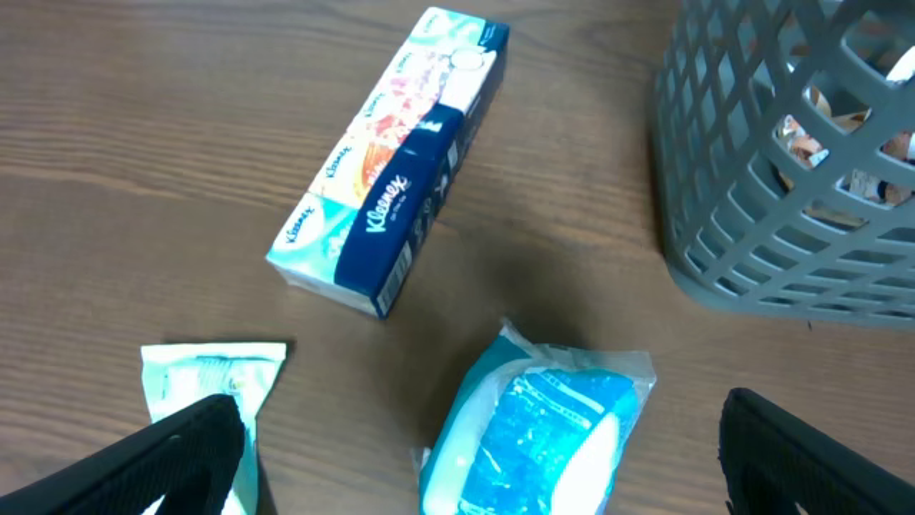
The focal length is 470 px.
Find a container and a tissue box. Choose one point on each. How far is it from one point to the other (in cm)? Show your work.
Container: at (772, 215), depth ~ 21.3 cm
Tissue box: at (393, 165), depth ~ 31.4 cm
Gap across the image ~ 19.4 cm
Depth gap = 31.4 - 21.3 = 10.1 cm
Distance = sqrt(gap across the image**2 + depth gap**2) = sqrt(19.4**2 + 10.1**2) = 21.9 cm
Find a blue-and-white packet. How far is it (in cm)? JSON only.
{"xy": [536, 435], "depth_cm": 24.1}
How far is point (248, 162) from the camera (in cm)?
38.2
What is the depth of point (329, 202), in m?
0.300
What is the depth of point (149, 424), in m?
0.287
